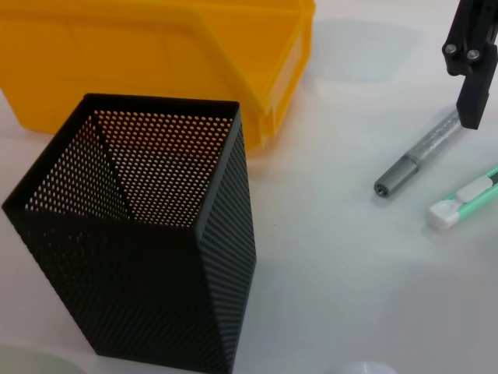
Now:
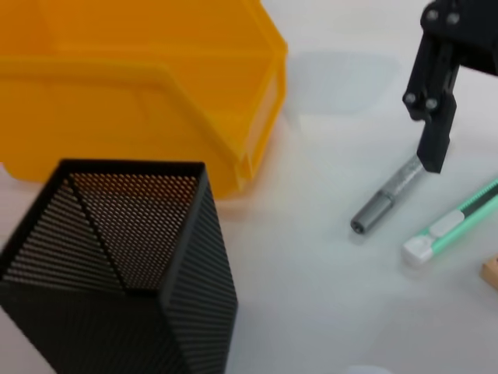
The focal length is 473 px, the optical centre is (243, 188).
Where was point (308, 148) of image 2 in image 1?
[330, 112]
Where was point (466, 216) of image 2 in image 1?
[494, 183]
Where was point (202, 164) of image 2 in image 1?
[237, 103]
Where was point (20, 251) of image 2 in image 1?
[43, 182]
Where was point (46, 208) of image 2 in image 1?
[70, 143]
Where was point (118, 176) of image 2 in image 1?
[145, 115]
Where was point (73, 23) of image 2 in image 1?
out of view
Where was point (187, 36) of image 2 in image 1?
out of view
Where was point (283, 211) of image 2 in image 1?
[303, 172]
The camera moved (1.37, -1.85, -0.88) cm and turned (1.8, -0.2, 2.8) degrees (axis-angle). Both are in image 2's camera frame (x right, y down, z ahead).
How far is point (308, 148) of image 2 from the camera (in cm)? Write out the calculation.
Same point in image 1: (330, 112)
Lens distortion: small
Corrected for the turn = (330, 112) rotated by (-1.8, 0.2, -2.8) degrees = (328, 123)
Parallax in y = 123 - 148 = -25 px
Pixels from centre = 123 - 188 = -65 px
Depth = (focal length * move down - pixels from centre * move ahead) / parallax = (473 * (-1.85) - (-65) * (-0.88)) / (-25) = (-875.05 - 57.2) / (-25) = -932.25 / (-25) = 37.3 cm
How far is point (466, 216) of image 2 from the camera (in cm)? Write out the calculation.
Same point in image 1: (494, 183)
Lens distortion: small
Corrected for the turn = (494, 183) rotated by (-1.8, 0.2, -2.8) degrees = (496, 186)
Parallax in x = 496 - 466 = 30 px
Pixels from centre = 496 - 243 = 253 px
Depth = (focal length * move right - pixels from centre * move ahead) / parallax = (473 * 1.37 - 253 * (-0.88)) / 30 = (648.01 - (-222.64)) / 30 = 870.65 / 30 = 29.0 cm
